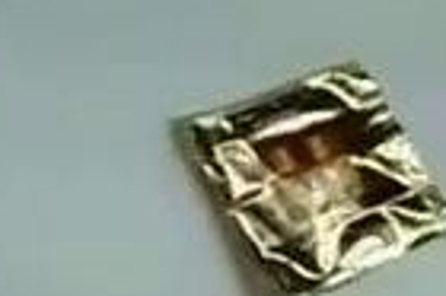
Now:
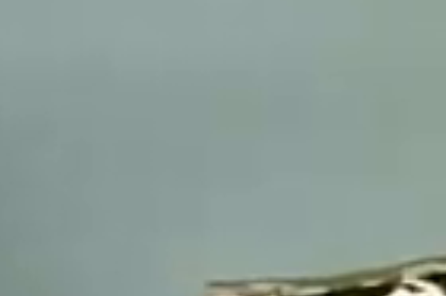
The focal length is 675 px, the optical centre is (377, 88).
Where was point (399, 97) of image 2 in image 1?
out of view
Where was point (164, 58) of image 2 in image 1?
out of view
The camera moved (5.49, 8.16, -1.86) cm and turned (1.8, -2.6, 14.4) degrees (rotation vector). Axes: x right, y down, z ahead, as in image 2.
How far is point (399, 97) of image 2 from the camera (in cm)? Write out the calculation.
In image 1: out of view, so can't triangulate
Depth ≈ 17.0 cm
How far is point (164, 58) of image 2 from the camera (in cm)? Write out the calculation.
In image 1: out of view, so can't triangulate
Depth ≈ 17.8 cm
